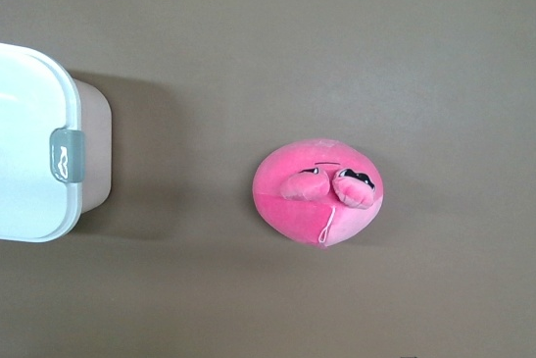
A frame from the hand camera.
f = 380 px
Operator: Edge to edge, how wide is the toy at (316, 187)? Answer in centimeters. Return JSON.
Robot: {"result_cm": 17.5}
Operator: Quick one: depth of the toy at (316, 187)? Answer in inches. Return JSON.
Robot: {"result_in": 17.1}
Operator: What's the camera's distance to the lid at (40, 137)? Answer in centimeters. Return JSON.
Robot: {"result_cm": 46.0}
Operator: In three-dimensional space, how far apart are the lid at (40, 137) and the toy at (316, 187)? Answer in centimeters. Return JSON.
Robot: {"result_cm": 34.6}
